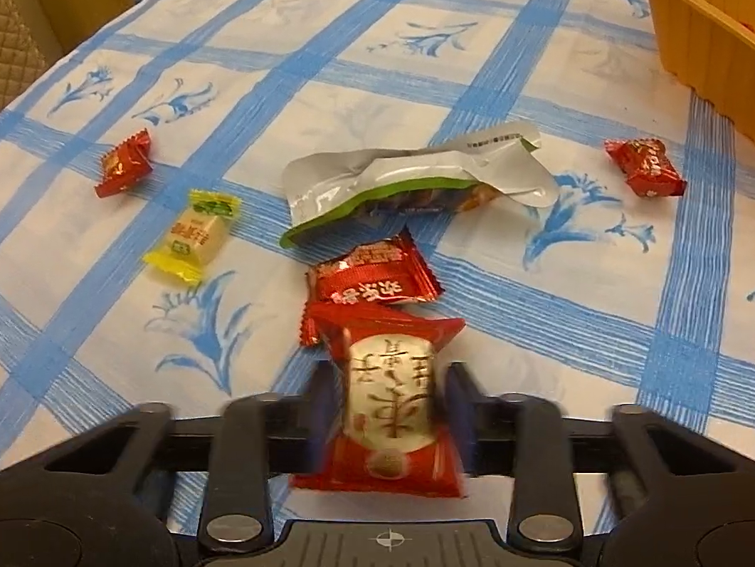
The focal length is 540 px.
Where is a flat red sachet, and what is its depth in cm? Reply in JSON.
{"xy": [373, 280], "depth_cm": 19.2}
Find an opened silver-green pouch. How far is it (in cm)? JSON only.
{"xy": [411, 181], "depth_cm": 20.7}
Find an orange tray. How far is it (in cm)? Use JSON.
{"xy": [739, 38], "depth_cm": 18.9}
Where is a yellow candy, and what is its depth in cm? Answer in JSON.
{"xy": [192, 235], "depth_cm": 22.3}
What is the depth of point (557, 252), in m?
0.208
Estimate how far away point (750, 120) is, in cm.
22.6
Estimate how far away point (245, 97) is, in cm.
30.4
